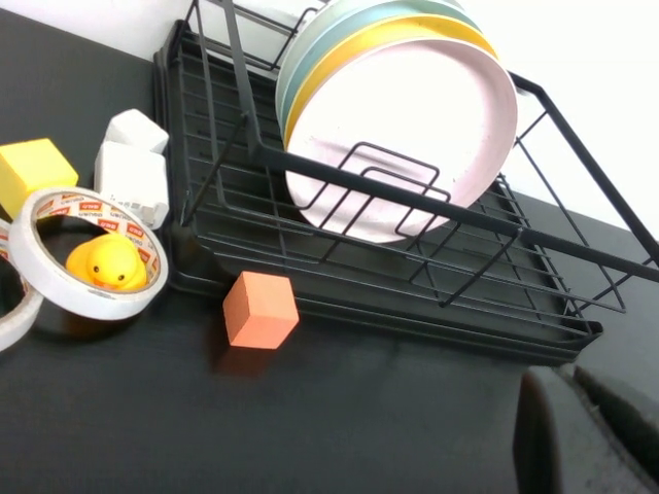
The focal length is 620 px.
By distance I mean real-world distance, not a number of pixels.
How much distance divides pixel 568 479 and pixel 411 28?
0.444 metres

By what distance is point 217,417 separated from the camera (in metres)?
0.382

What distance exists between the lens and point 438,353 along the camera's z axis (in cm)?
52.7

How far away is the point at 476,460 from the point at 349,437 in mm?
106

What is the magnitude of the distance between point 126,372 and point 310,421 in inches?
4.86

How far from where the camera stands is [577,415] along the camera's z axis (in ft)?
0.298

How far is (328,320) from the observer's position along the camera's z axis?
490 millimetres

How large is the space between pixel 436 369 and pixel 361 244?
0.121 metres

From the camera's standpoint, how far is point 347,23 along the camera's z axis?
48.2cm

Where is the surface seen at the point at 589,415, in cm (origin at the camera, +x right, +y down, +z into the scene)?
(3.8, 2.3, 9.1)

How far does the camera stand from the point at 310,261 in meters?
0.504

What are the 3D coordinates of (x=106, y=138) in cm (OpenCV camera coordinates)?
(-16.5, -8.9, 47.1)

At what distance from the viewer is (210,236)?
0.470 m

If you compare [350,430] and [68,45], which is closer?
[350,430]

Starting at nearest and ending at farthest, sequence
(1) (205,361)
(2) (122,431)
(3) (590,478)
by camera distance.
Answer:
(3) (590,478) → (2) (122,431) → (1) (205,361)

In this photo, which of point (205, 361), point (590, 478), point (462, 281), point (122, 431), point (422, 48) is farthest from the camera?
point (462, 281)

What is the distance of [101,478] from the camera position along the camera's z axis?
0.323 metres

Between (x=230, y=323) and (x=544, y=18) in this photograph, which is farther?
(x=544, y=18)

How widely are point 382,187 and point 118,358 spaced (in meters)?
0.197

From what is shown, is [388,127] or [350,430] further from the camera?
[388,127]

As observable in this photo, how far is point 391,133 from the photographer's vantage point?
0.539 metres

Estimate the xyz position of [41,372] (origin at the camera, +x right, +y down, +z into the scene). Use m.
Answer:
(-0.156, 0.064, 0.345)

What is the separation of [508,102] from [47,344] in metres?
0.398
